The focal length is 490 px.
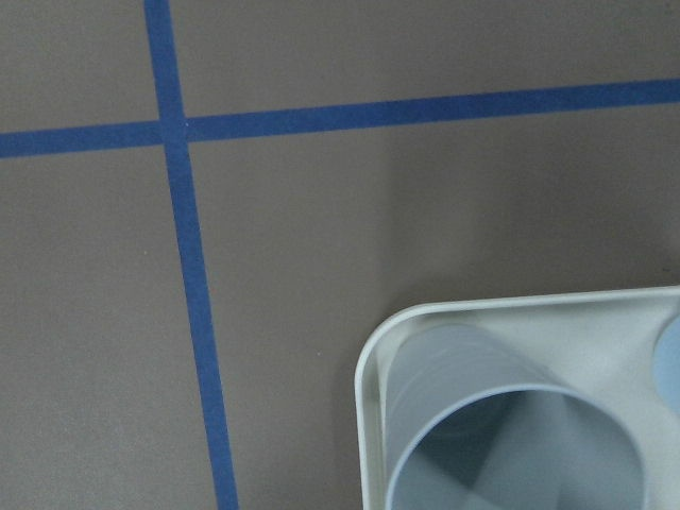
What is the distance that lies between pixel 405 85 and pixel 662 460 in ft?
0.704

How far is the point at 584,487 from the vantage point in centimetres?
17.2

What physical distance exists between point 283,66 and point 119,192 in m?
0.085

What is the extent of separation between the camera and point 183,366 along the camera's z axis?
222 mm

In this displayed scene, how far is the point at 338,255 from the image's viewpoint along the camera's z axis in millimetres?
214

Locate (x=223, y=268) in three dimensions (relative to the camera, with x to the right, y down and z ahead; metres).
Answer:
(-0.051, 0.005, 0.214)

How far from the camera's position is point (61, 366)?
0.220 metres

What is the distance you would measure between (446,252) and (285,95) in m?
0.095

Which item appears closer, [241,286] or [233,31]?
[233,31]

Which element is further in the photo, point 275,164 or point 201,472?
point 201,472

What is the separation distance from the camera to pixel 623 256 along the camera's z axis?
8.58 inches

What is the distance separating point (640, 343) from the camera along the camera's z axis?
0.224m

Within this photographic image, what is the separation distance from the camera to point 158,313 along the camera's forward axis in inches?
8.53

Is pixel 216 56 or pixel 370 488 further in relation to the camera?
pixel 370 488

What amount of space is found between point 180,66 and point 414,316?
140 mm

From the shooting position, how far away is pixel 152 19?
0.635 ft

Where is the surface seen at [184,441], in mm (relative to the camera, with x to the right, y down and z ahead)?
(-72, 85, 229)

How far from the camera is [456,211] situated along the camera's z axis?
0.696 ft

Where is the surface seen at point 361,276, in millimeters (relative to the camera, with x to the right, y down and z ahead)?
(9, 8, 216)

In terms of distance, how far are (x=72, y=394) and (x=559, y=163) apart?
0.237 metres

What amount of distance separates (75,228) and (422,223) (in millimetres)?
147
